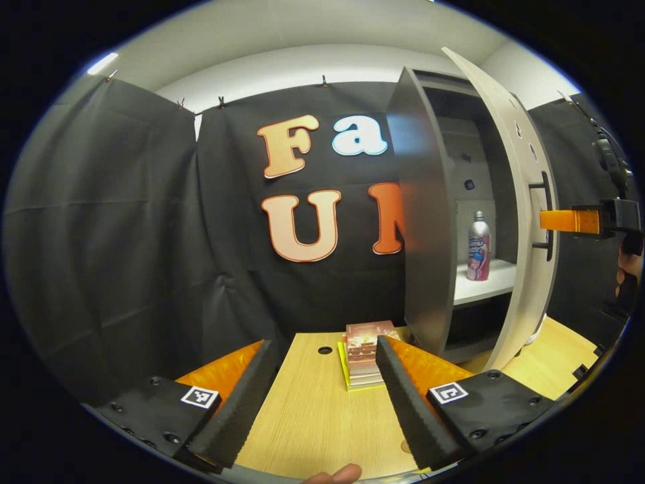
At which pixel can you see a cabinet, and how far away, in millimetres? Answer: (429, 222), 455 mm
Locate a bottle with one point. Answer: (478, 236)
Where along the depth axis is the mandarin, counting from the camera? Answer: not in frame
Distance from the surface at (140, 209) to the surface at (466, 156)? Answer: 1157 mm
